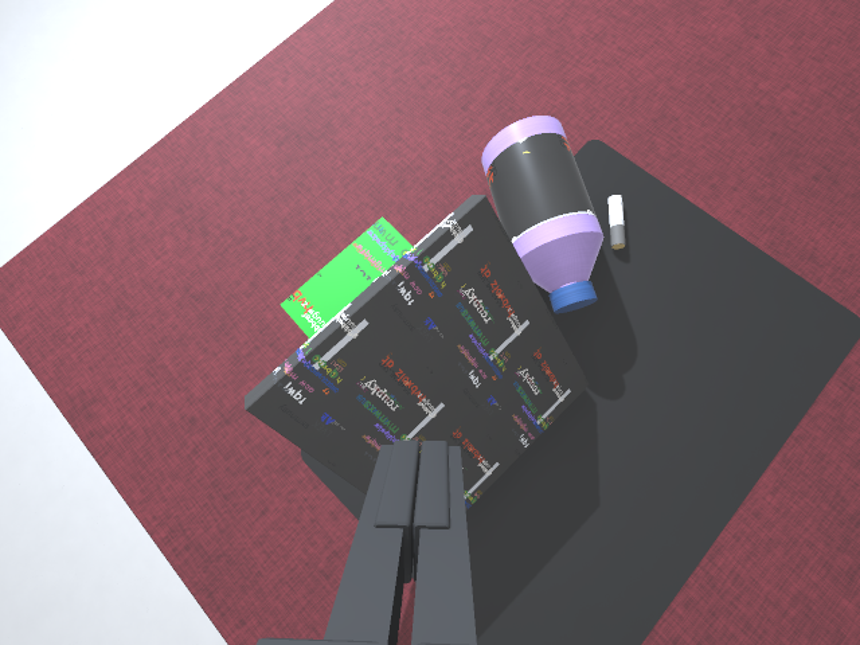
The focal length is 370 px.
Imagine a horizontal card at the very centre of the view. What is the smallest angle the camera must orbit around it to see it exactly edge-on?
77°
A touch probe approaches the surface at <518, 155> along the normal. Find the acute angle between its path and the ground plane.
61°
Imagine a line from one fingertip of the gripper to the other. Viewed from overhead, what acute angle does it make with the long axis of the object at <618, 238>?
88°
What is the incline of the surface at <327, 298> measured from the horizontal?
0°
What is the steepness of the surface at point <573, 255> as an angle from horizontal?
36°
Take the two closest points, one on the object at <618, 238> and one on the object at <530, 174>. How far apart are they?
28 millimeters
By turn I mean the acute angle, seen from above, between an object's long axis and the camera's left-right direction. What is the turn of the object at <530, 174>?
77°
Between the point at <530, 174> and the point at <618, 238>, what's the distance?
98 millimeters
